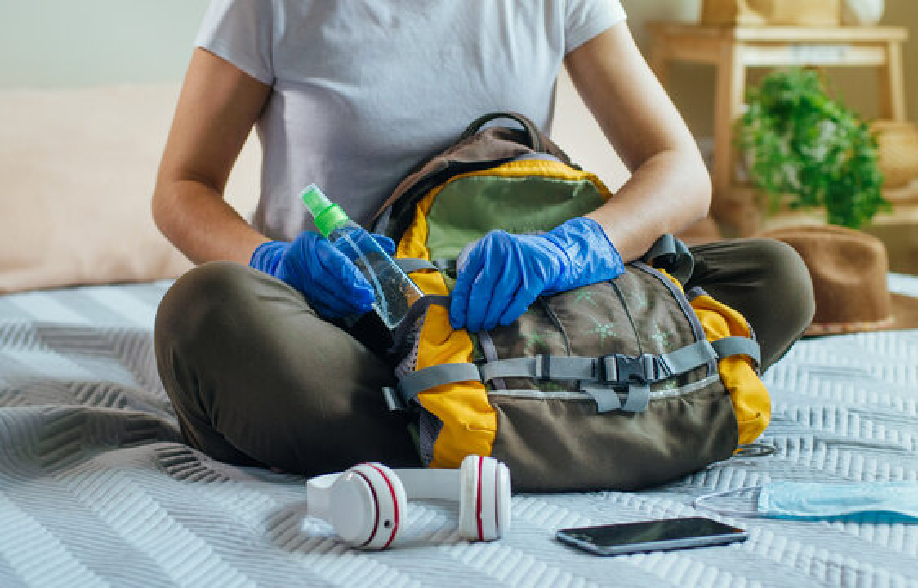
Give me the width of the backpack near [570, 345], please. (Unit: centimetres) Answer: 29 cm
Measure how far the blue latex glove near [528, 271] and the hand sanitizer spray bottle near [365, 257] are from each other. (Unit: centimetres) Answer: About 17 cm.
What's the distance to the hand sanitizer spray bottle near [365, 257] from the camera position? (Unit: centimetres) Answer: It's about 159 cm away.
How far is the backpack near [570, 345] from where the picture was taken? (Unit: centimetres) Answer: That's 152 cm.
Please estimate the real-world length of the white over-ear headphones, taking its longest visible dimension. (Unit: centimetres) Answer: Best guess, 16 cm.
